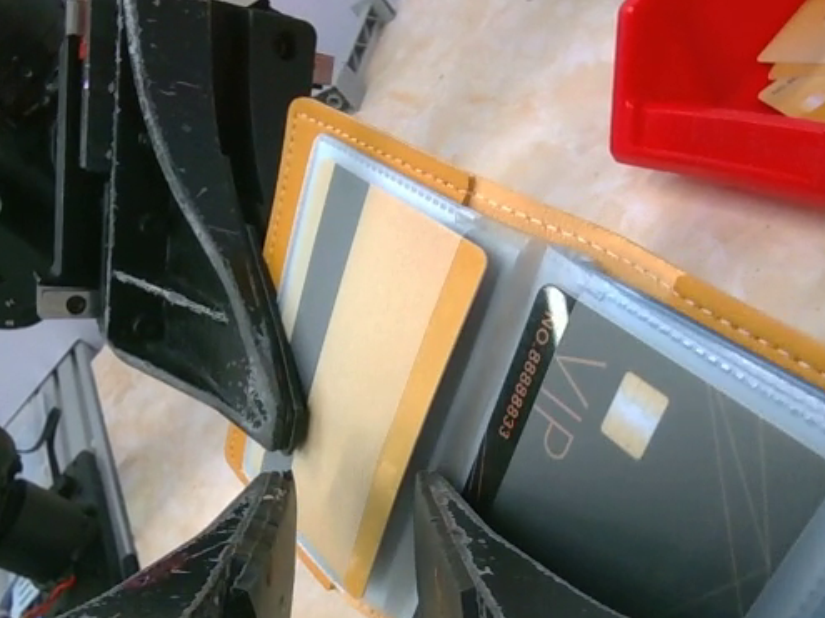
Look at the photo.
Assuming x increases rightward, does the dark card at pixel (647,487) have a smaller x-coordinate than the image's centre pixel? Return JSON.
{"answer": "no"}
Suppose the dark card at pixel (647,487) gets flicked horizontally so it leaves the picture as soon as possible. Does it go right or left? Return JSON.
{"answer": "right"}
